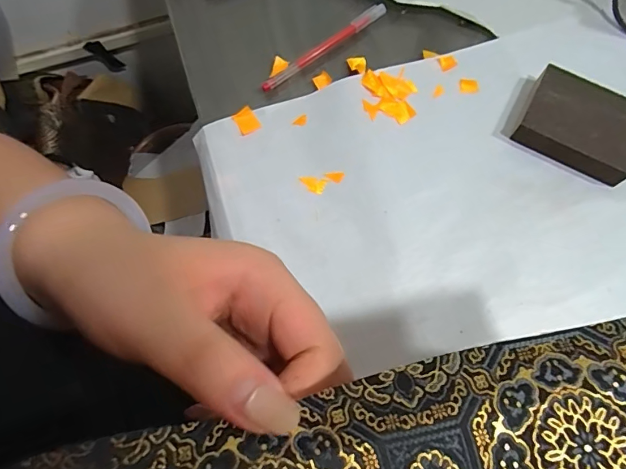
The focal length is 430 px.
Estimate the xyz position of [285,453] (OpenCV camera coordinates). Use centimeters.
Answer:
(-0.8, 6.6, 12.9)

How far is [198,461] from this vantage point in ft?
0.428

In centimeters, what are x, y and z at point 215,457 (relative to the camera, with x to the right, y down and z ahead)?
(-2.9, 6.8, 13.1)

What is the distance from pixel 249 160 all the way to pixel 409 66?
173 millimetres

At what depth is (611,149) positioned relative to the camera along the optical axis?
0.352m

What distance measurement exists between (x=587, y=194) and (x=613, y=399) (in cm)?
29.1

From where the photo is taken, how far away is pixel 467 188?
0.370m

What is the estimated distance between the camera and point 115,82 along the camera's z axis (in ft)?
2.801

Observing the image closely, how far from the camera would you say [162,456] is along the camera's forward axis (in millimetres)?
131

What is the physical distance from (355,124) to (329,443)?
305mm

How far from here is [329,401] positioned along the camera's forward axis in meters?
0.140

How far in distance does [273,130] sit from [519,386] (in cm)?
31.8

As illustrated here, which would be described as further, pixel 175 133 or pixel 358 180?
pixel 175 133

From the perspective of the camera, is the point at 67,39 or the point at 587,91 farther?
the point at 67,39

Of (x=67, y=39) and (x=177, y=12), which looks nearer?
(x=177, y=12)

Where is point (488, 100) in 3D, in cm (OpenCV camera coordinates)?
(16.3, -12.4, 39.7)

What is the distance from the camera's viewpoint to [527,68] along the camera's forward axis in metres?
0.402

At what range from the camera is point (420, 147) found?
0.380m

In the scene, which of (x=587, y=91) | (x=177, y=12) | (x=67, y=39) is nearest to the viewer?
(x=587, y=91)

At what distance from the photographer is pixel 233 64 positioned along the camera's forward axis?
0.436 m

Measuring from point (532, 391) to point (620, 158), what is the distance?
12.14 inches

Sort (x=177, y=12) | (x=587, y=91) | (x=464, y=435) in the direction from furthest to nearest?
1. (x=177, y=12)
2. (x=587, y=91)
3. (x=464, y=435)

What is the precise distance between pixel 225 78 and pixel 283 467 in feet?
1.260
